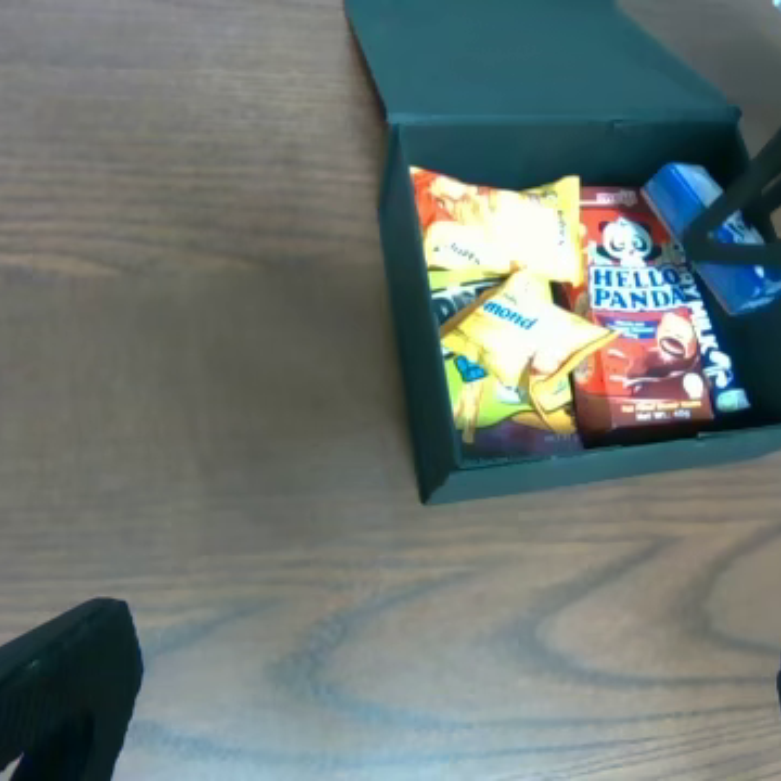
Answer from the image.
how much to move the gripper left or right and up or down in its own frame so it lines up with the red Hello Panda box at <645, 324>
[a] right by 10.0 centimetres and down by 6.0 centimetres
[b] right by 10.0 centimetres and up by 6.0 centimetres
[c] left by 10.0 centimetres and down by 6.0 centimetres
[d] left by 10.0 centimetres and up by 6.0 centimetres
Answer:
a
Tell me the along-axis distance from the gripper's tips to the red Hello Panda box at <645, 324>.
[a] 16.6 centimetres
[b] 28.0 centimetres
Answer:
b
